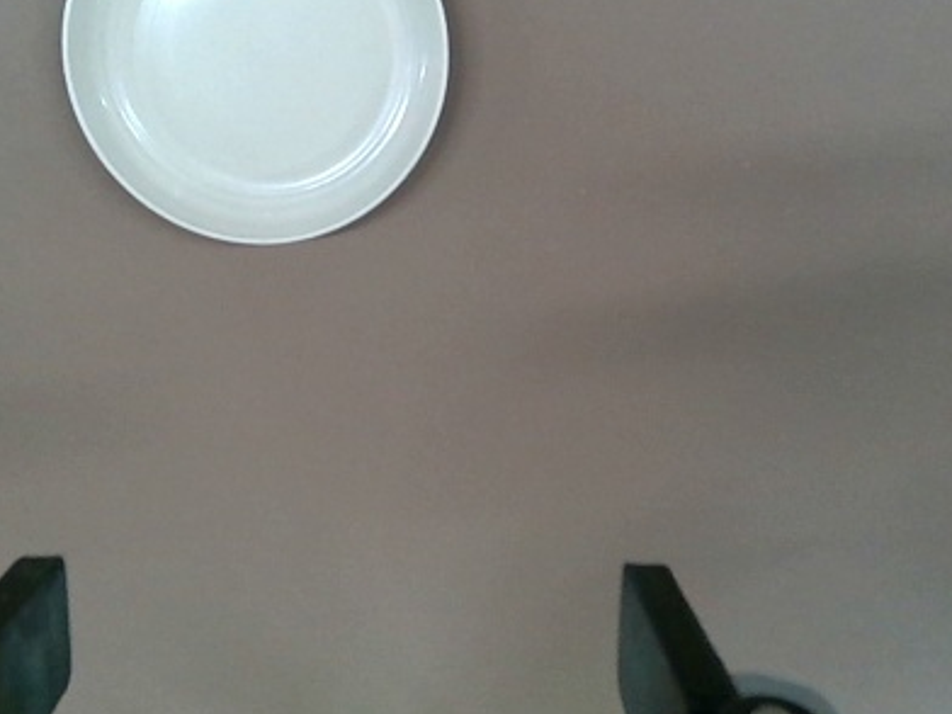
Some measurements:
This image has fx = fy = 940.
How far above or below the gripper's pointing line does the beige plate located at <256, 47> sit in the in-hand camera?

Up: 12.3cm.

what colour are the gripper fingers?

black or dark grey

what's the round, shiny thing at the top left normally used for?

serving food

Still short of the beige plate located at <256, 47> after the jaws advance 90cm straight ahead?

No.

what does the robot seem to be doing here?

possibly reaching for a plate

